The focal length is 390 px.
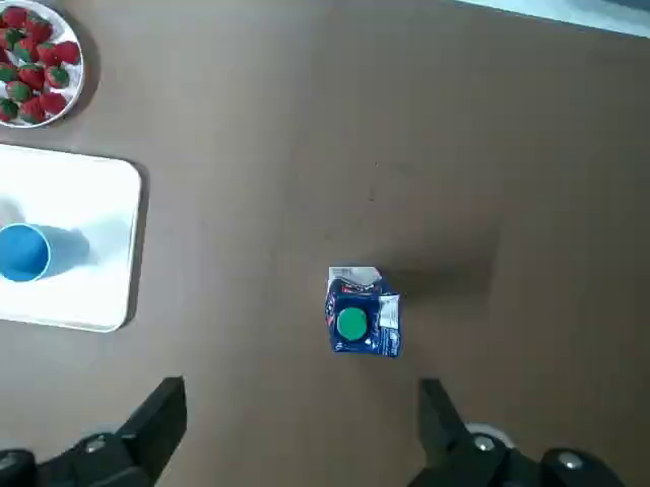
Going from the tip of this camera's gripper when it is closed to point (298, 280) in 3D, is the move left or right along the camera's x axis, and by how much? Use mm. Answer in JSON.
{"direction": "left", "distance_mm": 35}

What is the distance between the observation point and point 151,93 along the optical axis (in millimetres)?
596

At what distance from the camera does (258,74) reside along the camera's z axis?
597 mm

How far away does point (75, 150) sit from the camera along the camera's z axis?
597mm

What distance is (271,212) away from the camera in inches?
23.87

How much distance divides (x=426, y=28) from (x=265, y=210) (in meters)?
0.37

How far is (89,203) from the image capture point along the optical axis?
59.4cm

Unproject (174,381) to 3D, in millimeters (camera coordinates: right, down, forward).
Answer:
(-54, 48, 138)

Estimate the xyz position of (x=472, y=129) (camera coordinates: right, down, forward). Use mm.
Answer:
(226, -179, 604)

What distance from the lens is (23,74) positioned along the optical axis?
1.837 feet

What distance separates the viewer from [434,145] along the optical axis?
605mm

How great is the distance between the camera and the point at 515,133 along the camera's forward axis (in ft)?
1.99

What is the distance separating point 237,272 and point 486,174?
1.365 ft

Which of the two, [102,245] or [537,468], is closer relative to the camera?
[537,468]

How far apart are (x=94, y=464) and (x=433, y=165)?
0.59 m

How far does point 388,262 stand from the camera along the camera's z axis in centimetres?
61.2

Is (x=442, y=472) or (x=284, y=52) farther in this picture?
(x=284, y=52)

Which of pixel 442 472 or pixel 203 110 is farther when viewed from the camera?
pixel 203 110

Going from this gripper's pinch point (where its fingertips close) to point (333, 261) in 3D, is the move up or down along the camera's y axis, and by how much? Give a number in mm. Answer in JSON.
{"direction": "up", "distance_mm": 30}

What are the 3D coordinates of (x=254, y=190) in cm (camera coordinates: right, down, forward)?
(-11.0, -8.4, 60.5)

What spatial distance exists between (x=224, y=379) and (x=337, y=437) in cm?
20.1

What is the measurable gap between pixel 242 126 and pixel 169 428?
537 mm

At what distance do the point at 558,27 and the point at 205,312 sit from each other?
2.293 feet

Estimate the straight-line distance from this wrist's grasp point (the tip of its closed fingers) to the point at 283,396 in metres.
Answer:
0.50

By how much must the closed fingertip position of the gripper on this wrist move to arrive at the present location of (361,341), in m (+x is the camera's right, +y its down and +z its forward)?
(0.046, 0.050, 0.272)
